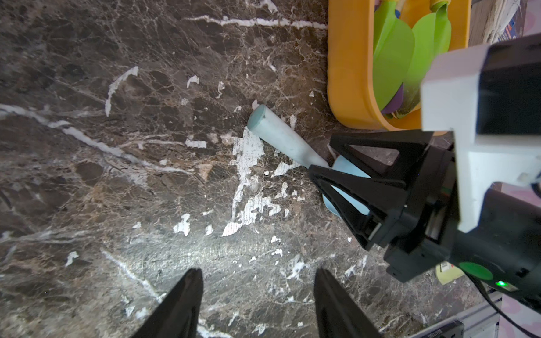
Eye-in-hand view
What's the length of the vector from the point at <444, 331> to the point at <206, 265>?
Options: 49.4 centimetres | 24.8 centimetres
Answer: 49.4 centimetres
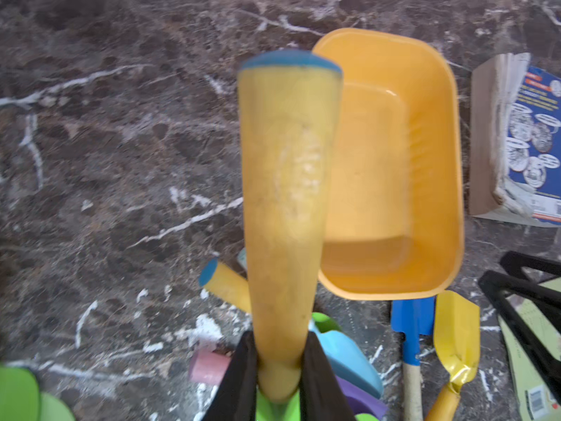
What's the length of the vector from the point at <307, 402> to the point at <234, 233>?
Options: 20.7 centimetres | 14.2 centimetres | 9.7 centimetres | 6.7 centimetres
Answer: 20.7 centimetres
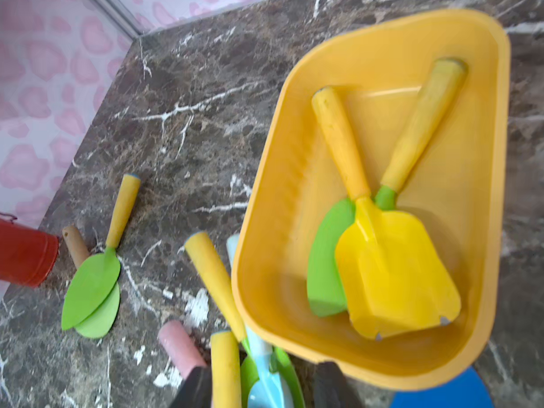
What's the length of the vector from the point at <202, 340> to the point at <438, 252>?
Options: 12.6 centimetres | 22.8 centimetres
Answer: 22.8 centimetres
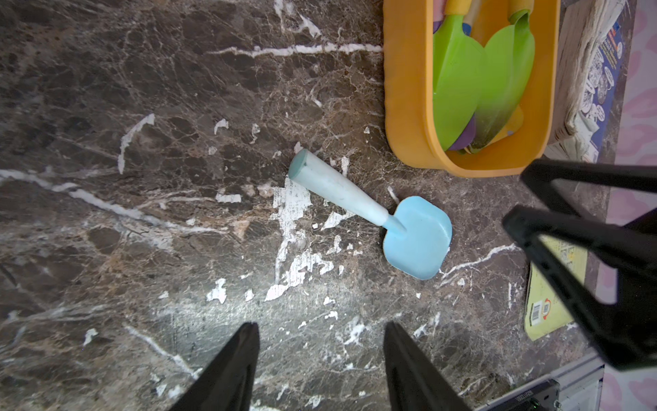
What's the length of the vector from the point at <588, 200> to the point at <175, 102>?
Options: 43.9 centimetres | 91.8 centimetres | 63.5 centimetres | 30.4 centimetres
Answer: 63.5 centimetres
